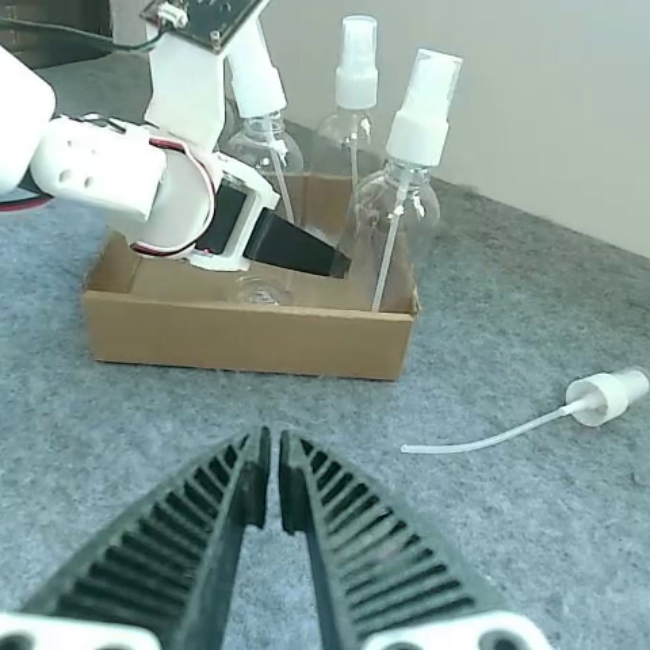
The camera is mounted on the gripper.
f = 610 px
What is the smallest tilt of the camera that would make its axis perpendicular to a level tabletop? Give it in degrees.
~52°
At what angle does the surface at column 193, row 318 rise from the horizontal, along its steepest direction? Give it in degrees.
~88°
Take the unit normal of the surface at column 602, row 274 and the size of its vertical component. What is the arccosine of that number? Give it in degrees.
~0°
